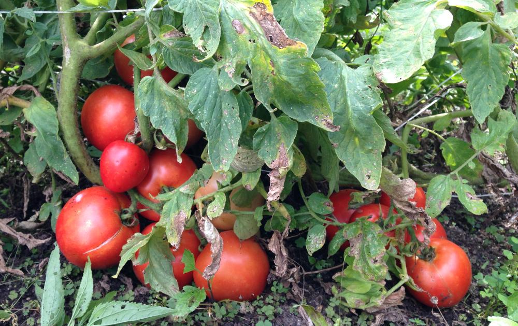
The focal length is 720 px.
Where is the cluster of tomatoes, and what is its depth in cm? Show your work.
Location: (149, 176)
Opposite edges: (81, 116), (236, 299)
Size in the image = √((236 - 81)² + (299 - 116)²) = 240 px
Actual size ≈ 23.6 cm
Depth = focal length · actual size / size in the image = 720 · 23.6 / 240 = 70.8 cm
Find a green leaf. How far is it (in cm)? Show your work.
Location: (355, 118)
Opposite edges: (335, 55), (371, 189)
Size in the image = √((371 - 335)² + (189 - 55)²) = 139 px
Actual size ≈ 11.5 cm
Depth = focal length · actual size / size in the image = 720 · 11.5 / 139 = 59.6 cm
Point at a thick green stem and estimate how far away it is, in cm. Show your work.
Location: (141, 114)
Opposite edges: (133, 65), (148, 152)
Size in the image = √((148 - 133)² + (152 - 65)²) = 88 px
Actual size ≈ 8.7 cm
Depth = focal length · actual size / size in the image = 720 · 8.7 / 88 = 71.2 cm
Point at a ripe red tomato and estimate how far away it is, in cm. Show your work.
Location: (93, 228)
Opposite edges: (82, 267), (104, 187)
Size in the image = √((104 - 82)² + (267 - 187)²) = 83 px
Actual size ≈ 8.1 cm
Depth = focal length · actual size / size in the image = 720 · 8.1 / 83 = 70.3 cm
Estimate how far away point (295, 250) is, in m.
0.740
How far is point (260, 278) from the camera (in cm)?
69.0
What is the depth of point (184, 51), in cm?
61.7
